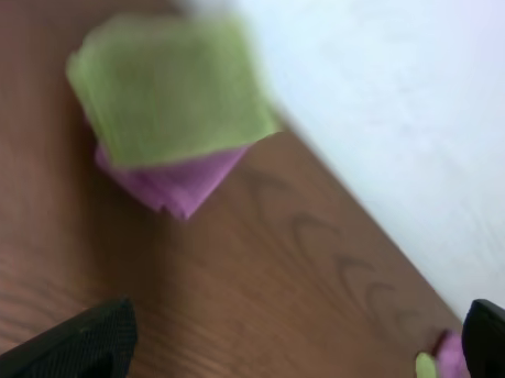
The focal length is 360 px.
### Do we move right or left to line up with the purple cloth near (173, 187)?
Left

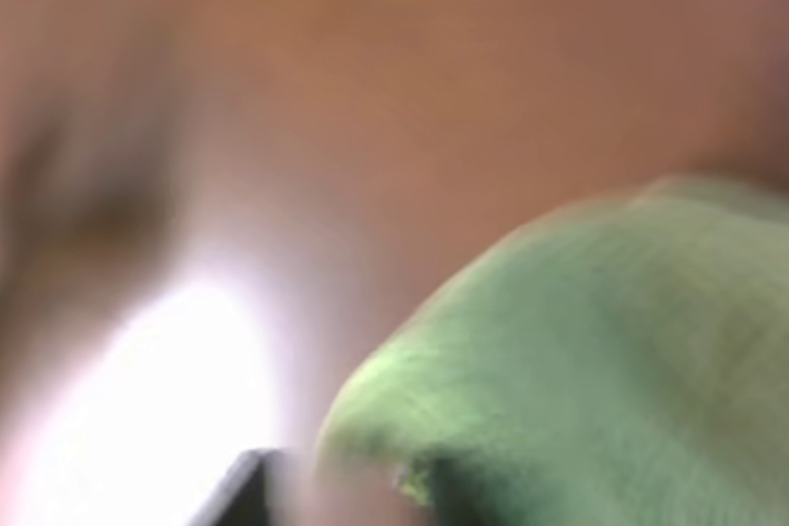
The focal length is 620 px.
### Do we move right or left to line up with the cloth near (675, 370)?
Right

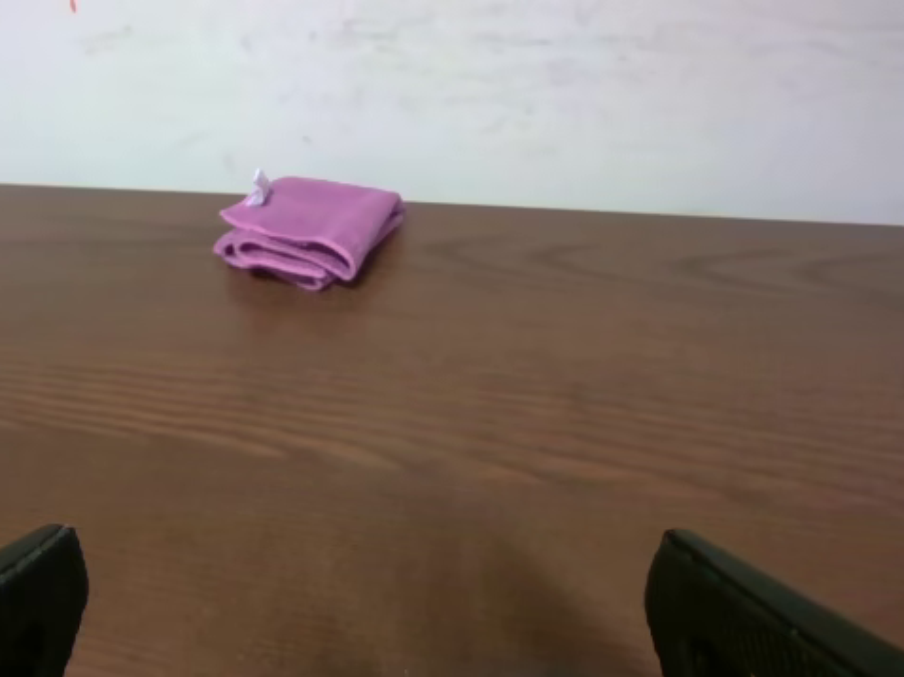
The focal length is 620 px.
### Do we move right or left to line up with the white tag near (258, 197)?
Left

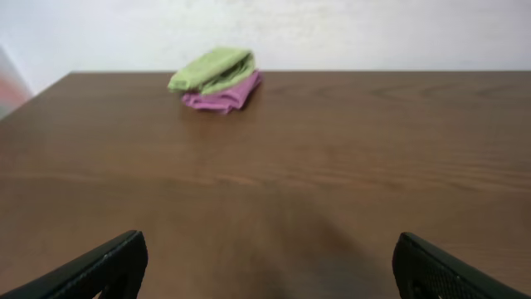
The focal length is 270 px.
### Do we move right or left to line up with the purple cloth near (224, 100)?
Left

